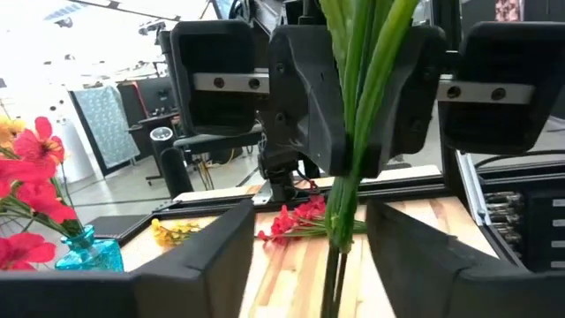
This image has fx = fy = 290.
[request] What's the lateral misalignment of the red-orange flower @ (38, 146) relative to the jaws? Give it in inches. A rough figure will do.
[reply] 6 inches to the left
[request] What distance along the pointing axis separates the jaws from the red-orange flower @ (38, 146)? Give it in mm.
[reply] 68 millimeters
